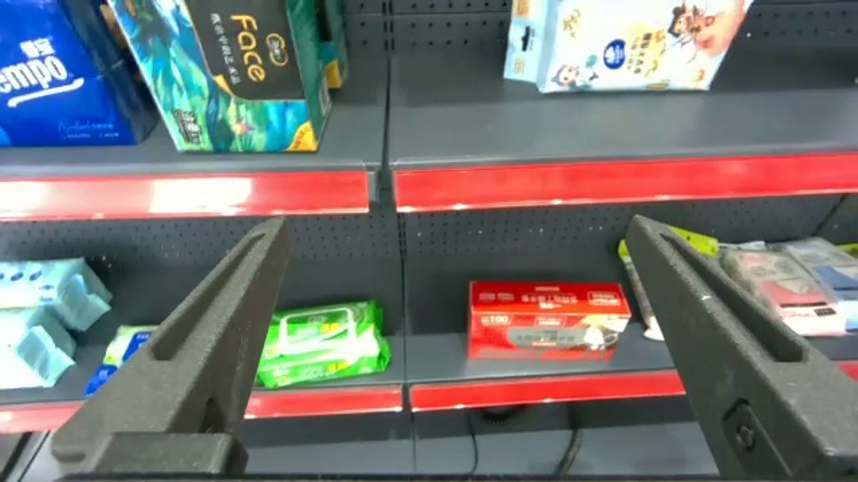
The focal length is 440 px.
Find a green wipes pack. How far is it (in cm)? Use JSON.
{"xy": [329, 344], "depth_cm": 68.4}
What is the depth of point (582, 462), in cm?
98.4
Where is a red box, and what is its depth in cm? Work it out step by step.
Position in the image: (548, 319)
Edges: (468, 320), (628, 320)
Span in pixels = 628 − 468 = 160 px
Real span ≈ 23.8 cm
Depth = focal length × real span ÷ span in pixels = 440 × 23.8 ÷ 160 = 65.5 cm
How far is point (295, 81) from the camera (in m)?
0.382
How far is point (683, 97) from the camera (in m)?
0.517
